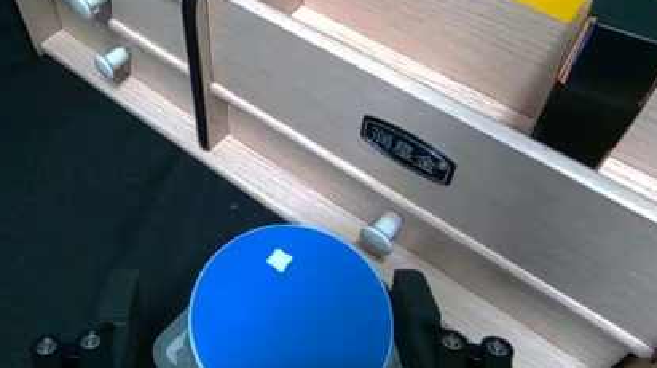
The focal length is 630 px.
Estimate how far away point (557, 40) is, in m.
0.19
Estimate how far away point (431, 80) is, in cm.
23.1
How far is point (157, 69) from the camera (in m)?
0.27
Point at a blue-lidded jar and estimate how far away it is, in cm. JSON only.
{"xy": [289, 328], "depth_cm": 16.1}
